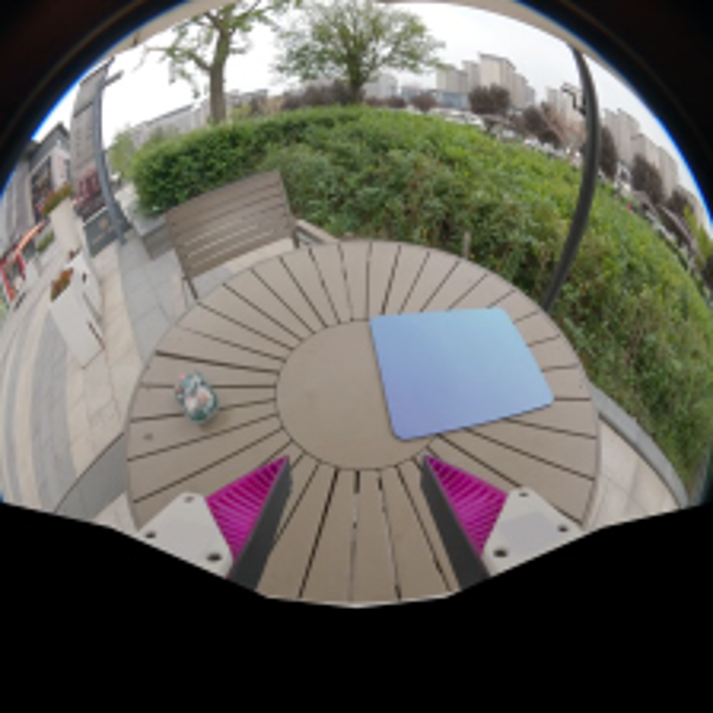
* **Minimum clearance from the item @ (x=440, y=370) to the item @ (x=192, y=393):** 23.0 cm
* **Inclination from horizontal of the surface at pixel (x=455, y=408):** 2 deg
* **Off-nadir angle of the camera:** 39 deg
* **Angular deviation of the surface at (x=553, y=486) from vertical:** 90 deg
